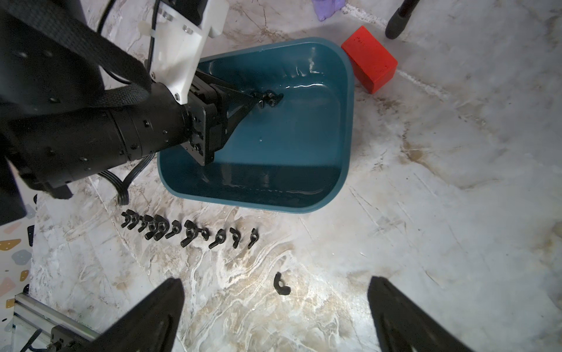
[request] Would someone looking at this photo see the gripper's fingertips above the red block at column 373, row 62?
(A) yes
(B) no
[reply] B
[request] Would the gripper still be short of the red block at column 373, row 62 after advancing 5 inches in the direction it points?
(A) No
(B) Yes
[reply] B
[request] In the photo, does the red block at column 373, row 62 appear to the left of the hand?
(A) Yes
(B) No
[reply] B
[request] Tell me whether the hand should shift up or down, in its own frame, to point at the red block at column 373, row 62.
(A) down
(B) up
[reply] B
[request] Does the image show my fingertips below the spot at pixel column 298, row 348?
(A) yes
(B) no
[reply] B
